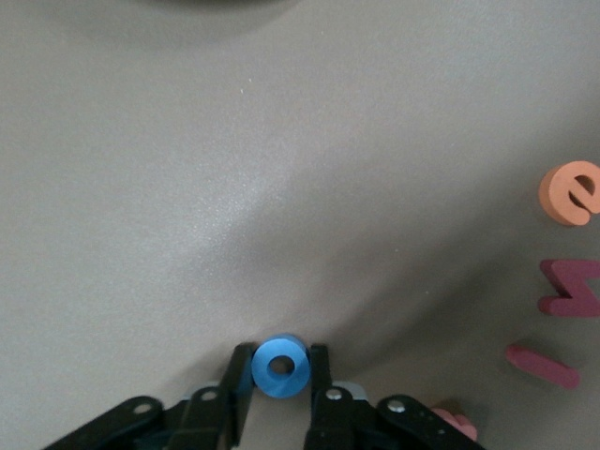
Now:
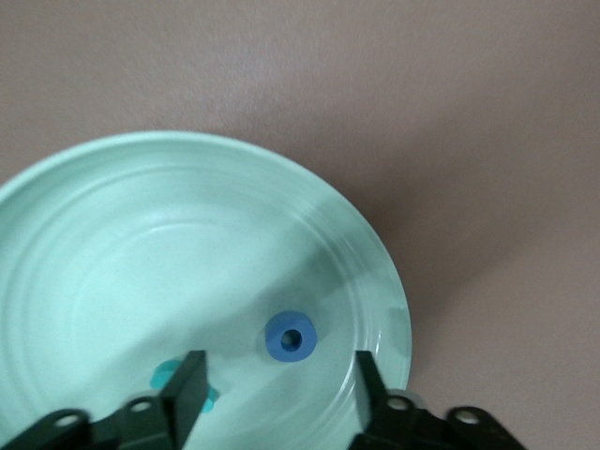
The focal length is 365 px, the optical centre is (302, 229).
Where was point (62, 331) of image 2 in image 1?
out of view
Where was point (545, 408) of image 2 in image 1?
out of view
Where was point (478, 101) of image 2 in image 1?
out of view
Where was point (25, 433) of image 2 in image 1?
on the gripper
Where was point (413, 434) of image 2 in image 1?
on the gripper
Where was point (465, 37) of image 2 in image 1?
out of view
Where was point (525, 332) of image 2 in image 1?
out of view
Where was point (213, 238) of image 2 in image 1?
out of view
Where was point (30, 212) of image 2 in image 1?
out of view
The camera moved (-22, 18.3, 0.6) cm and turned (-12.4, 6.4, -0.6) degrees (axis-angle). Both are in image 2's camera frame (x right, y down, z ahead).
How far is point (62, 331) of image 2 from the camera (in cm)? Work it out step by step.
Same point in image 1: out of view, so can't triangulate
Depth by eye ≈ 16.4 cm
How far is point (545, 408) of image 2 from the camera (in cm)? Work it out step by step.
Same point in image 1: out of view, so can't triangulate
Depth by eye ≈ 21.0 cm
